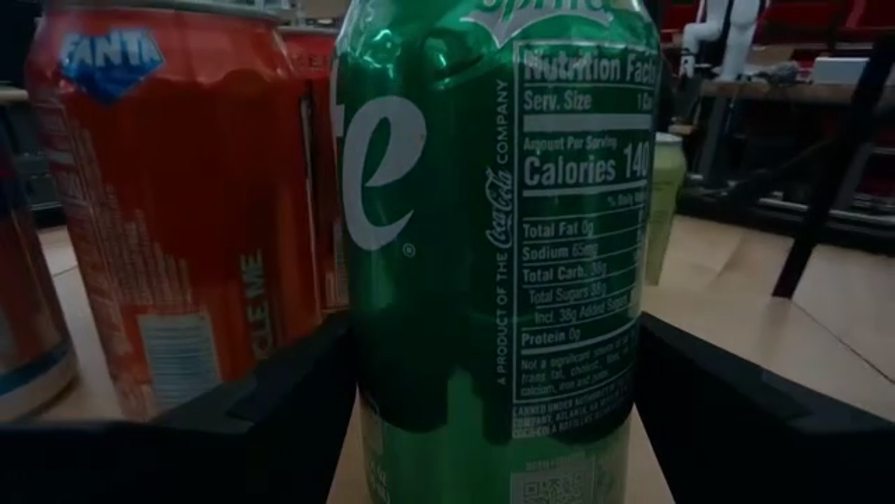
Report the horizontal and vertical correction that brings the gripper in line with the orange Fanta can at x=182, y=210. left 3.0 in, up 1.1 in
how far forward must the claw go to be level with the orange Fanta can at x=182, y=210 0.4 in
